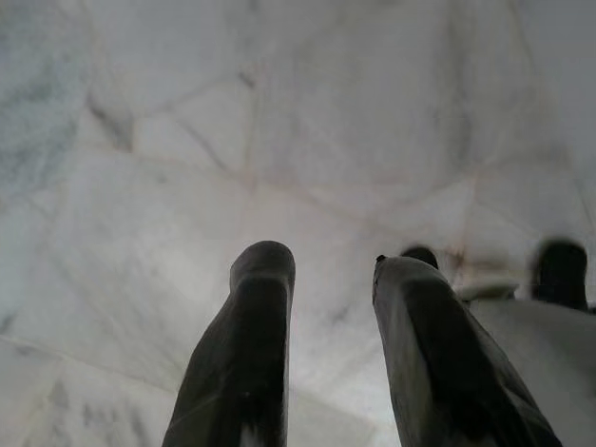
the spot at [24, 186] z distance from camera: 70.8 cm
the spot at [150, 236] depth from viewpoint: 69.3 cm
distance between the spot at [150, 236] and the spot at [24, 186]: 25.5 cm
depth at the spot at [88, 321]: 71.4 cm
